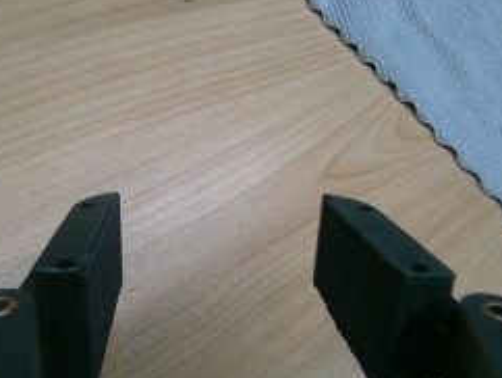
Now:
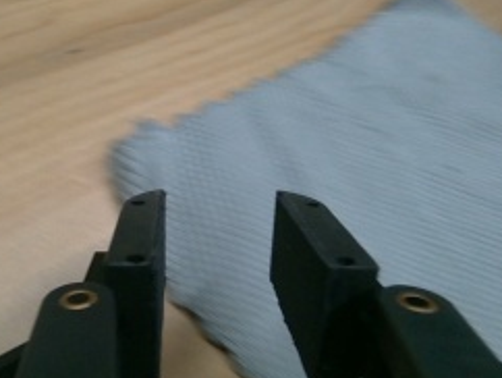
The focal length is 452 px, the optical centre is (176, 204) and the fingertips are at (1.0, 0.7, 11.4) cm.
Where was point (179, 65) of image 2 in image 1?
[276, 20]
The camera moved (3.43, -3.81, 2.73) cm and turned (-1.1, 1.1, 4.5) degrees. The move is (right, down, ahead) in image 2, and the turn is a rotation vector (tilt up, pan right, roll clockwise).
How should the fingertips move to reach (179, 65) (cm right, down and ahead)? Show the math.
Same point in image 1: (276, 20)
Lens distortion: small
With the camera's turn undone = (276, 20) rotated by (1.1, -1.1, -4.5) degrees = (253, 4)
Disparity in x = 253 - 179 = 74 px
Pixels from centre = 253 - 176 = 77 px
Depth = (focal length × move right - pixels from centre × move ahead) / disparity = (452 × 3.43 - 77 × 2.73) / 74 = (1550.36 - 210.21) / 74 = 1340.15 / 74 = 18.1 cm
Right of the camera = (x - centre x) × depth / focal length = (179 - 176) × 18.1 / 452 = 0.1 cm
Down from the camera = (y - centre y) × depth / focal length = (65 - 204) × 18.1 / 452 = -5.6 cm
Offset = (right, down, depth) - fingertips = (0.1, -5.6, 18.1) - (1.0, 0.7, 11.4) = (-0.9, -6.3, 6.7) cm
Between the fingers? no
